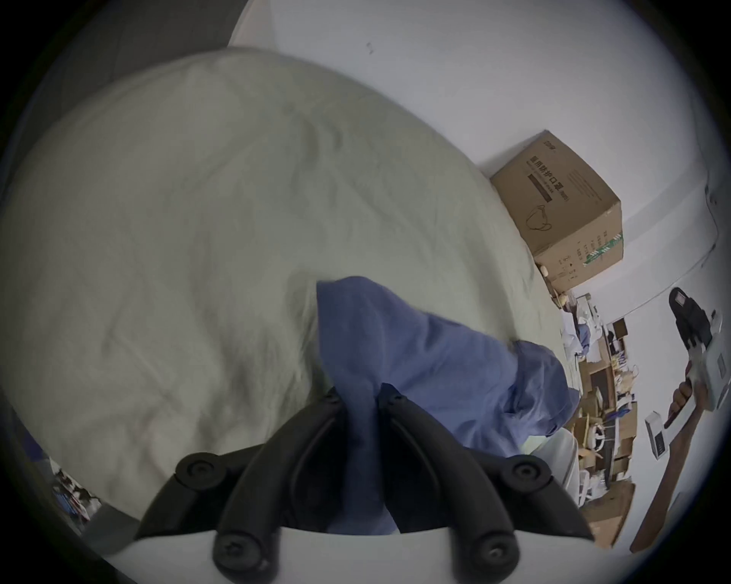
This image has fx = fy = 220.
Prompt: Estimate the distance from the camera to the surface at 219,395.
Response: 9.0 cm from the camera.

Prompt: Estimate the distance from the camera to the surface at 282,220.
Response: 15.7 cm from the camera.

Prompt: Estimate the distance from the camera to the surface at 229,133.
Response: 16.1 cm from the camera.

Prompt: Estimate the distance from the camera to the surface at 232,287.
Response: 11.8 cm from the camera.

